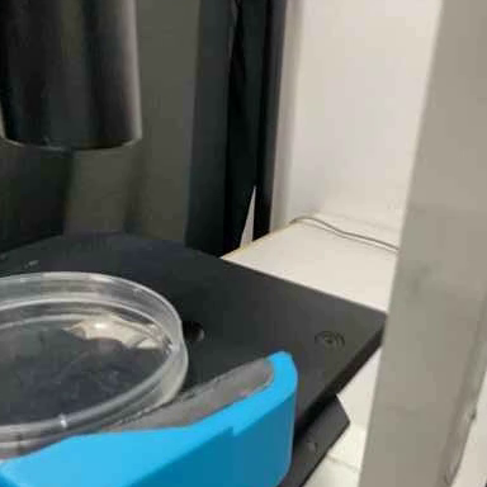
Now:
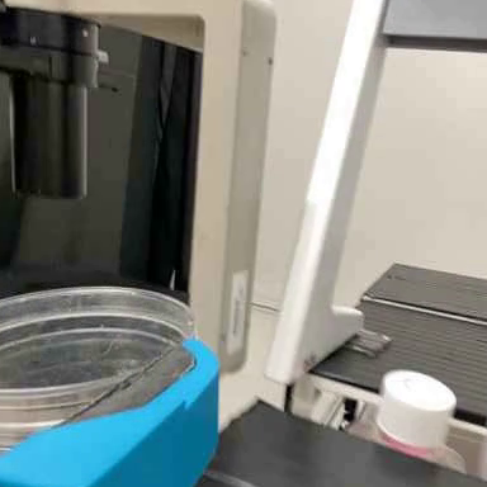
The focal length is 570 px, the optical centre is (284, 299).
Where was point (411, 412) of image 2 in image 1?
out of view
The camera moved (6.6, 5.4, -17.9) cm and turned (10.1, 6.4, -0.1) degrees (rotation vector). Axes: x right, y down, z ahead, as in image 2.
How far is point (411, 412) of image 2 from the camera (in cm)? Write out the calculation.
In image 1: out of view, so can't triangulate
Estimated depth ~ 32.1 cm
